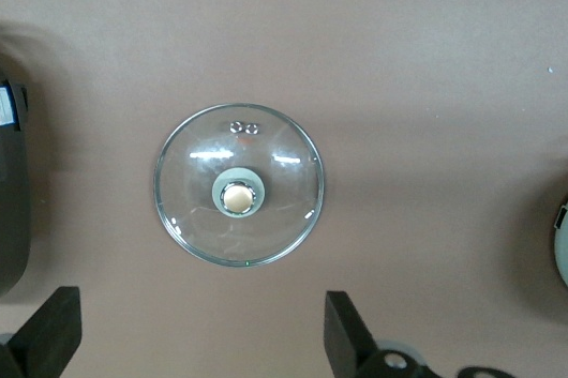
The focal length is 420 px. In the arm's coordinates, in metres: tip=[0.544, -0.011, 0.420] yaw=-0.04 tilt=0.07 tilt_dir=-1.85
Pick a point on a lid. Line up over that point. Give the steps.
Lid: at (239, 174)
Spot straight below the gripper: (227, 153)
Error right in the image ≈ 0.017 m
Error up in the image ≈ -0.023 m
Image right, in the arm's axes = (cos(yaw), sin(yaw)) = (cos(-0.04), sin(-0.04)) = (0.999, -0.040)
Image up, in the arm's axes = (-sin(yaw), cos(yaw)) = (0.040, 0.999)
Move = error right · image right + error up · image up = 0.017 · (0.999, -0.040) + (-0.023) · (0.040, 0.999) = (0.016, -0.024) m
Target = tip + move = (0.544, -0.011) + (0.016, -0.024) = (0.560, -0.035) m
Length of the move = √(0.016² + (-0.024)²) = 0.029 m
Lined up before the move (within 0.02 m)? 0.029 ≥ 0.02, so no
